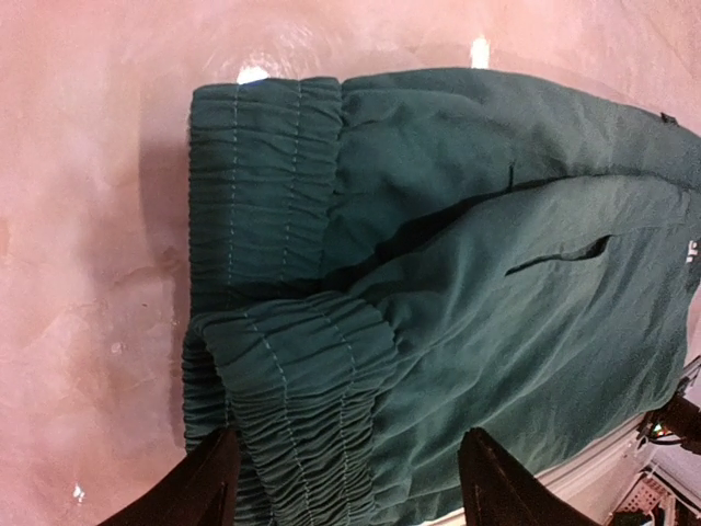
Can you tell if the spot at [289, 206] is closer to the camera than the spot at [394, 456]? Yep.
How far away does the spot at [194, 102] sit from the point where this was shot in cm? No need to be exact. 10 cm.
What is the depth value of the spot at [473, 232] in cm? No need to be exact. 12 cm.
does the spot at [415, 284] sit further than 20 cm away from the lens Nope.
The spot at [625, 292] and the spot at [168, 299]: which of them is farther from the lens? The spot at [625, 292].
